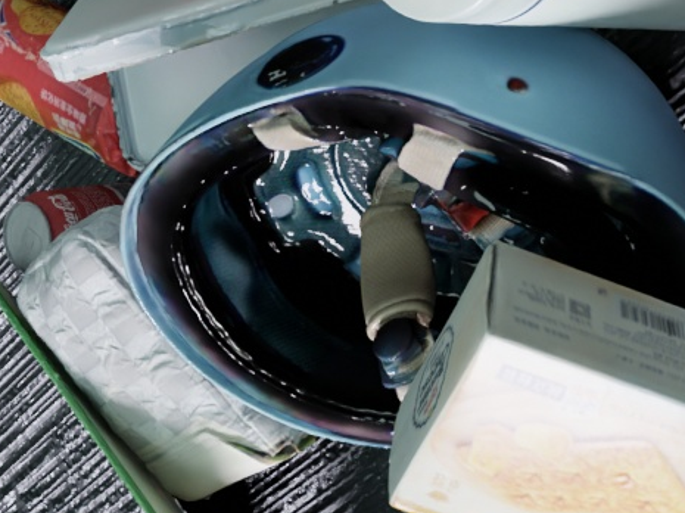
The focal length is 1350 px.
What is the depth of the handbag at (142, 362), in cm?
75.7
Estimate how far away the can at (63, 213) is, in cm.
83.1
